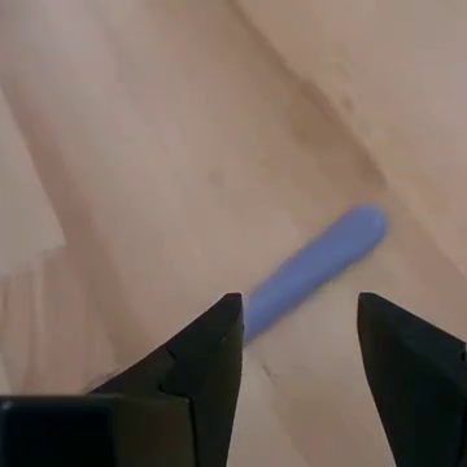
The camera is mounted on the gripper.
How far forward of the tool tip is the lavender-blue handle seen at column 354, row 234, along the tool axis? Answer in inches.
2.8 inches
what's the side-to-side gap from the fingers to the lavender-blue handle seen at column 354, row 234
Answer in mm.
right: 27 millimetres
